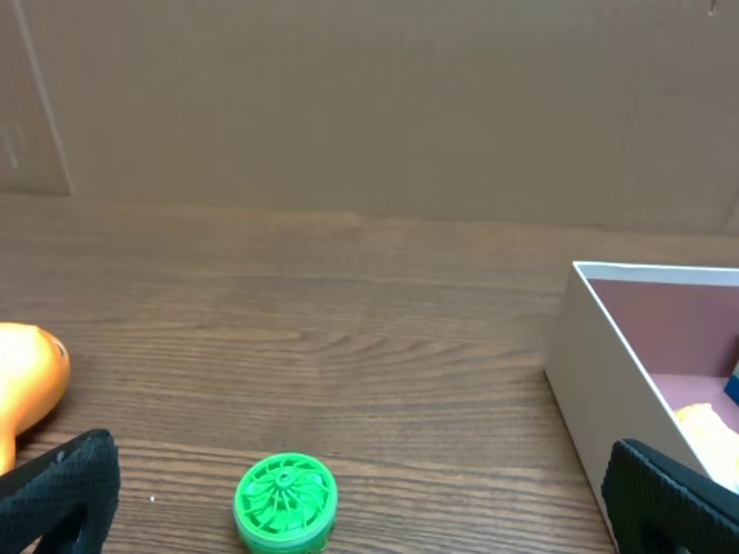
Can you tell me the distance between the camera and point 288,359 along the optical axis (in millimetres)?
371

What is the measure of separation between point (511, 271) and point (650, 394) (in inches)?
11.12

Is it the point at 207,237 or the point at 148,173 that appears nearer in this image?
the point at 207,237

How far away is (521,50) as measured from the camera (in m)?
0.507

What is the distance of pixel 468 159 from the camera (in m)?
0.568

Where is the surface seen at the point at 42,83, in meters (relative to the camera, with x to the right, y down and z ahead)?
(-0.369, -0.218, 0.557)

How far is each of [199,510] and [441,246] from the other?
0.359 m

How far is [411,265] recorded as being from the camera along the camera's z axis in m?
0.503

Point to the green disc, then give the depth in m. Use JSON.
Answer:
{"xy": [288, 500], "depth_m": 0.241}

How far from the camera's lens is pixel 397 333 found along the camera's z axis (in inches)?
15.93

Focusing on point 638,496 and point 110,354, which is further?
point 110,354

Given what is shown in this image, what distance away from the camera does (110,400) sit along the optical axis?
1.078 ft

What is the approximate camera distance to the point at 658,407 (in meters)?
0.215

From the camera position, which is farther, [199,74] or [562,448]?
[199,74]

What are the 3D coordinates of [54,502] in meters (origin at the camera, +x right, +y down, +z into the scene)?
(-0.048, 0.035, 0.076)

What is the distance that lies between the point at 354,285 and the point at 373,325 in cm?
6.6

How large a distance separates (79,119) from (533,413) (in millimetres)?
578

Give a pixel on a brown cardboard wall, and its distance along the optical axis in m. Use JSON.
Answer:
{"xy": [364, 108], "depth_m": 0.546}

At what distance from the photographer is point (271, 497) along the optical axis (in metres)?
0.243
